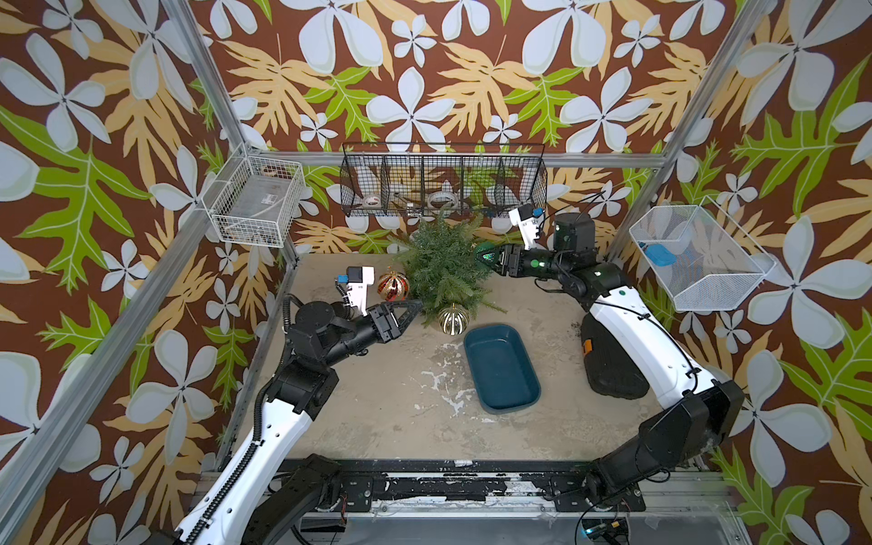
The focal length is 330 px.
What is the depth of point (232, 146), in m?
0.899
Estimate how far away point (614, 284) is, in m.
0.540
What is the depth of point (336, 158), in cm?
92.7
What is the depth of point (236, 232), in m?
0.795
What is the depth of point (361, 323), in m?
0.575
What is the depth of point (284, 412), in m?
0.477
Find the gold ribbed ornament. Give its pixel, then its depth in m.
(453, 320), 0.754 m
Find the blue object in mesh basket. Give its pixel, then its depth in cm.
(661, 255), 87.7 cm
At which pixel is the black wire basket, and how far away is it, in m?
(424, 179), 0.990 m
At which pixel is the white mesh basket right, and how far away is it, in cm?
(704, 265), 83.1 cm
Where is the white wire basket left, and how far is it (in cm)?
(251, 198), 87.6 cm
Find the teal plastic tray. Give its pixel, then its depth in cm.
(505, 379), 92.1 cm
